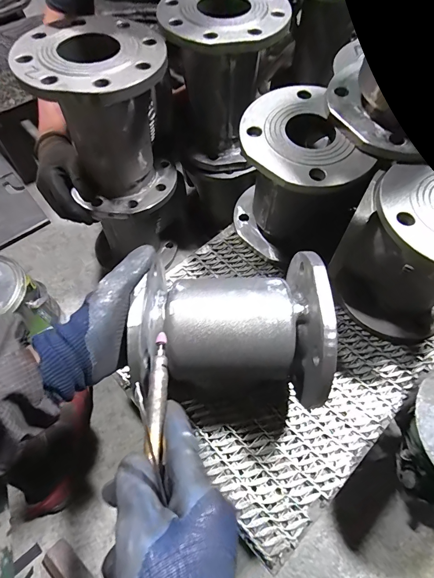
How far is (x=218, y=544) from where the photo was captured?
0.19 metres

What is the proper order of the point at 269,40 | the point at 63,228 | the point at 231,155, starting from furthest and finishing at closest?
the point at 63,228 > the point at 231,155 > the point at 269,40

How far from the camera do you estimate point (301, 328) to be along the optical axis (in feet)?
1.16

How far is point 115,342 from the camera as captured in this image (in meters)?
0.31

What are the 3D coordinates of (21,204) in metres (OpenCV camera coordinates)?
(-0.523, -0.227, 0.881)

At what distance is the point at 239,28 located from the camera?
44.2 centimetres

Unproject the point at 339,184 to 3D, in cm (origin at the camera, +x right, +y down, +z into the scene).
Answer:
(14.4, -12.3, 38.8)

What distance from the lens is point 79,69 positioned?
1.311 feet

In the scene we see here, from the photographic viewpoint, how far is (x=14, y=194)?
89.4cm

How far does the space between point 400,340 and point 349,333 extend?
7.3 cm

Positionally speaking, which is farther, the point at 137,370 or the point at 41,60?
the point at 41,60

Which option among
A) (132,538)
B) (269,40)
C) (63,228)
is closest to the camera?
(132,538)

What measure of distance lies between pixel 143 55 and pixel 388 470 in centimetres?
73.7

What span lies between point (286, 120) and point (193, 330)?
0.30 m

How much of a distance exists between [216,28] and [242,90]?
0.11m

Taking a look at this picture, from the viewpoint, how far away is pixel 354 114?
1.354 ft

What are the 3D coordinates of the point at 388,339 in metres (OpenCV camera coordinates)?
(0.260, 0.077, 0.498)

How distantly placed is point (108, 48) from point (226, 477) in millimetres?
562

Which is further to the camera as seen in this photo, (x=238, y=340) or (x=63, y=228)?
(x=63, y=228)

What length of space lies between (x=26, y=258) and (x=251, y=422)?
677 mm

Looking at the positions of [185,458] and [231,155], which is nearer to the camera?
[185,458]

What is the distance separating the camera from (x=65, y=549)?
21.01 inches

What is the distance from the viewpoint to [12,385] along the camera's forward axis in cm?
23.4
